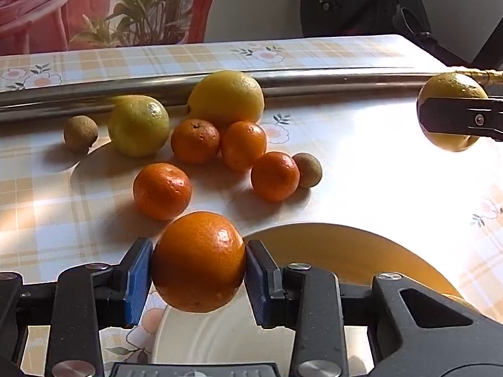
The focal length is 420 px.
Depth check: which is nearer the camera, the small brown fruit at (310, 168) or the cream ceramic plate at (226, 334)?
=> The cream ceramic plate
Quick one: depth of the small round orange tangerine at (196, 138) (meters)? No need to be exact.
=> ~0.31 m
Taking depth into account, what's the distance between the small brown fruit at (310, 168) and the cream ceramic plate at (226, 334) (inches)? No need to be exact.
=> ~6 in
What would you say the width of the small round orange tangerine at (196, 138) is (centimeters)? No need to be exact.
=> ~4 cm
